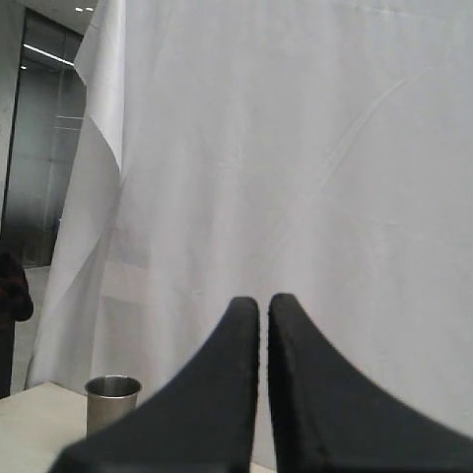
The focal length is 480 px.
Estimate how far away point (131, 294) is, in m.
0.981
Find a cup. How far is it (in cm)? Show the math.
Pixel: (112, 394)
Edges: (87, 405), (135, 404)
Size in the image = sqrt((135 - 87)**2 + (405 - 404)**2) = 48 px
True size ~ 7.7 cm
Depth = focal length * true size / size in the image = 480 * 7.7 / 48 = 77.0 cm
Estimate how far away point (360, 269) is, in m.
0.803
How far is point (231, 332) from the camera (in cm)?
9.4
